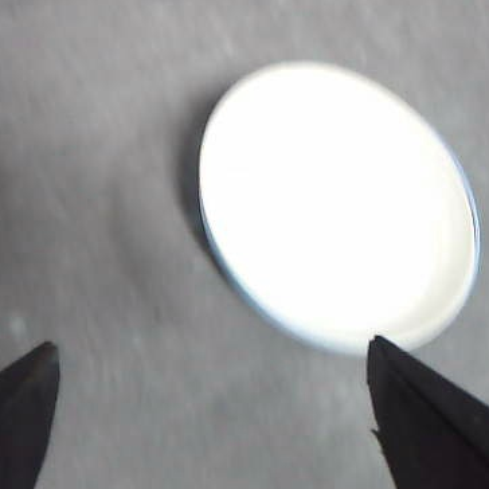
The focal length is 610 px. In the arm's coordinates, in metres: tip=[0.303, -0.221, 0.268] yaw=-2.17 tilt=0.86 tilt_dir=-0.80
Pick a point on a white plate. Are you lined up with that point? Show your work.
White plate: at (337, 206)
Going straight down, the gripper lands at: (121, 468)
Gap right in the image ≈ 0.140 m
Gap up in the image ≈ 0.172 m
Image right, in the arm's axes = (cos(yaw), sin(yaw)) = (cos(-2.17), sin(-2.17)) = (-0.564, -0.826)
Image up, in the arm's axes = (-sin(yaw), cos(yaw)) = (0.826, -0.564)
Move = gap right × image right + gap up × image up = 0.140 × (-0.564, -0.826) + 0.172 × (0.826, -0.564) = (0.063, -0.213) m
Target = tip + move = (0.303, -0.221) + (0.063, -0.213) = (0.366, -0.434) m
Distance to move = √(0.063² + (-0.213)²) = 0.222 m
Lined up (within 0.02 m)? 0.222 ≥ 0.02, so no
